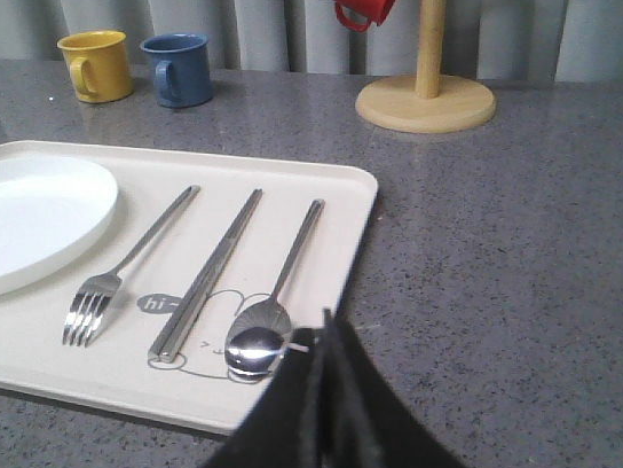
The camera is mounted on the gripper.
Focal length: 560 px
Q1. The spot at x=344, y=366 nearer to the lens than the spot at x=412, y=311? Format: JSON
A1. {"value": true}

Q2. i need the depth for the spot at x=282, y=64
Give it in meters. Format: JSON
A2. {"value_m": 0.744}

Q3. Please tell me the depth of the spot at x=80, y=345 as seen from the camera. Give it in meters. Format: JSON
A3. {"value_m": 0.335}

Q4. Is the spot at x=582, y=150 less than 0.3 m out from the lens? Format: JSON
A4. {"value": false}

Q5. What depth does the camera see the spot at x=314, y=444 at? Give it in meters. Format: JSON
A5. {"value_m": 0.074}

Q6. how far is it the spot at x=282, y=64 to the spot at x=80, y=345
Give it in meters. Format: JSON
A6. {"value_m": 0.510}

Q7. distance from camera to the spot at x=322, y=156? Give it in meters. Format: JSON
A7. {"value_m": 0.522}

